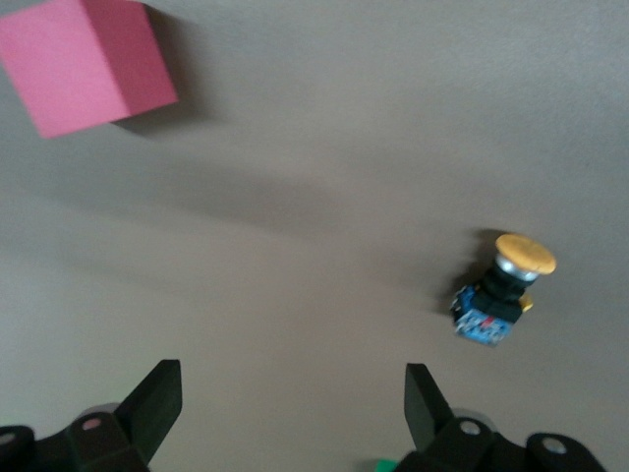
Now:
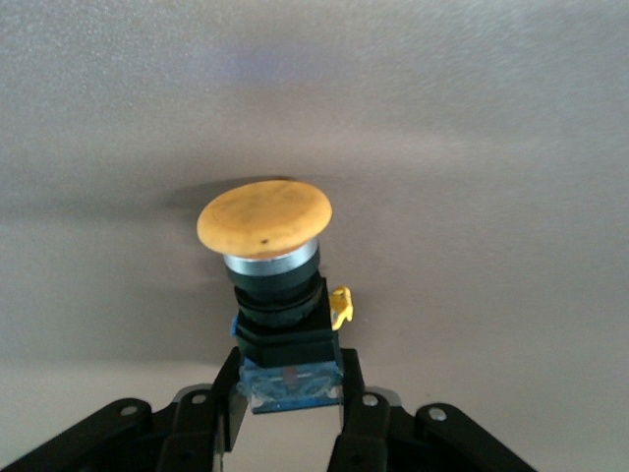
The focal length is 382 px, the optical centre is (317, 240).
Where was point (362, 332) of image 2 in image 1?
[522, 321]
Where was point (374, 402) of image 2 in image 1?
on the gripper
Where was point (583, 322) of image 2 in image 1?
out of view
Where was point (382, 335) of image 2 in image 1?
[532, 325]
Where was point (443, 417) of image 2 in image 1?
on the gripper
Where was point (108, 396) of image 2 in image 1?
[366, 323]
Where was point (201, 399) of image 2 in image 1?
on the gripper
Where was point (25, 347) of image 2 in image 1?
[343, 286]
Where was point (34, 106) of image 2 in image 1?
[429, 183]
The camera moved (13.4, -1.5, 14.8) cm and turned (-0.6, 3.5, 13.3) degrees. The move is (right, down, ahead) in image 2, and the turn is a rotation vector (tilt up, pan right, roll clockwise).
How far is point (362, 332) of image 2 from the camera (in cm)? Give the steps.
In image 1: (522, 321)
Lens distortion: small
Without the rotation = (522, 321) rotated by (0.6, -3.5, -13.3) degrees = (505, 269)
Shift in x = 505 - 362 = 143 px
Pixels from centre = 505 - 317 = 188 px
Depth = (focal length × move right - pixels from centre × move ahead) / shift = (382 × 13.4 - 188 × 14.8) / 143 = (5118.8 - 2782.4) / 143 = 2336.4 / 143 = 16.3 cm
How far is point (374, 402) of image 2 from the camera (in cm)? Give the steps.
In image 1: it moves with the camera, so can't triangulate
Estimated depth ≈ 11.7 cm
